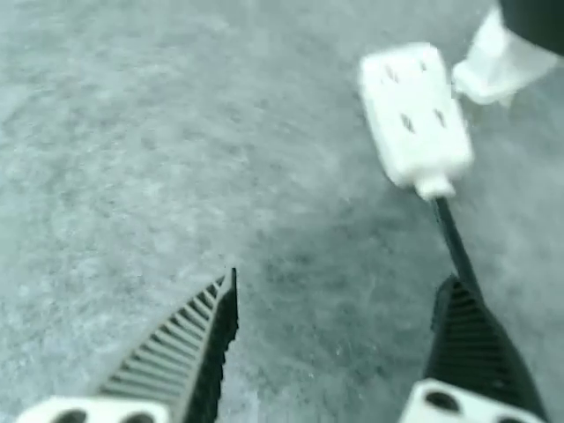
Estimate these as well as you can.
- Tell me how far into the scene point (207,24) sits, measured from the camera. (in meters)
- 0.142 m.
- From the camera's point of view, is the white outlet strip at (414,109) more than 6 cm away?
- Yes.
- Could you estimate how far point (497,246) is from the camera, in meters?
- 0.131 m.
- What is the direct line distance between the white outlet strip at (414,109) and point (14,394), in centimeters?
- 16.1 cm.
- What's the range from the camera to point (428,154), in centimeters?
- 12.7 cm.
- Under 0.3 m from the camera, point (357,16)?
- Yes.
